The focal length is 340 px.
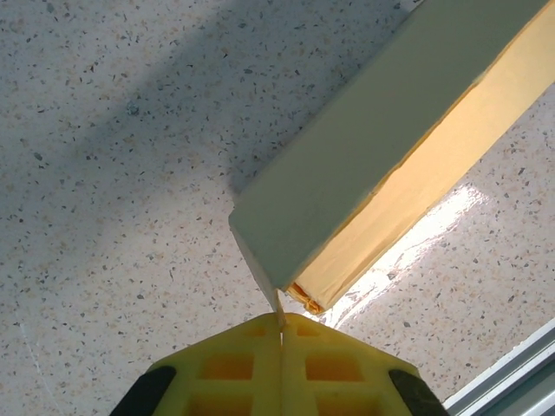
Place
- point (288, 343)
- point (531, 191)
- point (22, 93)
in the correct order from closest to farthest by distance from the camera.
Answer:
point (288, 343) → point (22, 93) → point (531, 191)

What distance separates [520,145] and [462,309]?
0.113 meters

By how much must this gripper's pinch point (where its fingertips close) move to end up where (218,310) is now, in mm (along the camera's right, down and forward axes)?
(-39, 32, 125)

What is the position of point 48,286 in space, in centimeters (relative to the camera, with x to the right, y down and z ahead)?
(-14.5, 5.0, 21.1)

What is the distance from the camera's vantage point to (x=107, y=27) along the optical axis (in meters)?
0.194

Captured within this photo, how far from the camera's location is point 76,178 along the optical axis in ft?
0.669

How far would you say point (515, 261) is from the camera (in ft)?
0.728

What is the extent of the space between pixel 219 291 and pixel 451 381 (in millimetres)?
171

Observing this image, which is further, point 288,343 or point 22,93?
point 22,93

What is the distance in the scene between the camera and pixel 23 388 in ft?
0.716

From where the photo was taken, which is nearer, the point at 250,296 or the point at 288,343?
the point at 288,343

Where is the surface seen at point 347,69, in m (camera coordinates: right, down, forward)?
(0.042, -0.083, 0.203)

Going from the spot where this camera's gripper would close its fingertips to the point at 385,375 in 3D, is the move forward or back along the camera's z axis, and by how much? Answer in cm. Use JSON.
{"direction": "back", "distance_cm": 3.2}

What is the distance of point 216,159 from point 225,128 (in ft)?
0.065

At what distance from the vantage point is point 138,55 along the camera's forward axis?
7.76 inches

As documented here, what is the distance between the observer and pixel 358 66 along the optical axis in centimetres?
20.3

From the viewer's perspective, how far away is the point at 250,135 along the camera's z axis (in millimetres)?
205

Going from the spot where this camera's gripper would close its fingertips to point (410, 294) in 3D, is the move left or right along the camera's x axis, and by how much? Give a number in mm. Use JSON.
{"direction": "right", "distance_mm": 87}

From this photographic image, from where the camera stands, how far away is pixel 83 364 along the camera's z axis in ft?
0.715

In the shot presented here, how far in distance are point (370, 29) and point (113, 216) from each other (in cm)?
19.4

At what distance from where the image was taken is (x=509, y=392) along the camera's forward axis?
228 mm

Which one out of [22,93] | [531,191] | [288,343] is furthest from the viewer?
[531,191]

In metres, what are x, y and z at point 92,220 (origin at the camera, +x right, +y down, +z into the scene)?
(-0.114, 0.008, 0.207)

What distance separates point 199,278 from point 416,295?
0.142 metres

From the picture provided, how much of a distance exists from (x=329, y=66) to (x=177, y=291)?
6.65 inches

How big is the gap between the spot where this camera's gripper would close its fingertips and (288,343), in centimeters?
2.1

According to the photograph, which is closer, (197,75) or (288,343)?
(288,343)
